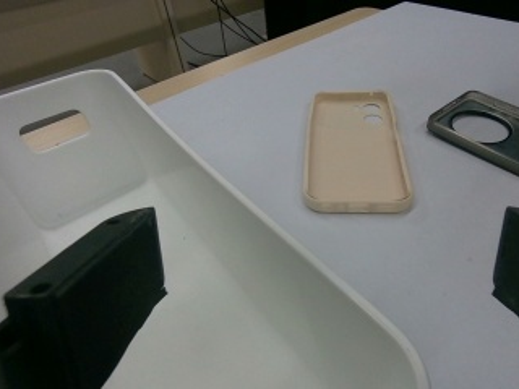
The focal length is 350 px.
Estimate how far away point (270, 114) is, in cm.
37.1
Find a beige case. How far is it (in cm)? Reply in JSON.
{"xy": [356, 166], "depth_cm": 29.9}
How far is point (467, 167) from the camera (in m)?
0.292
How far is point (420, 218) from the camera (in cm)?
25.4
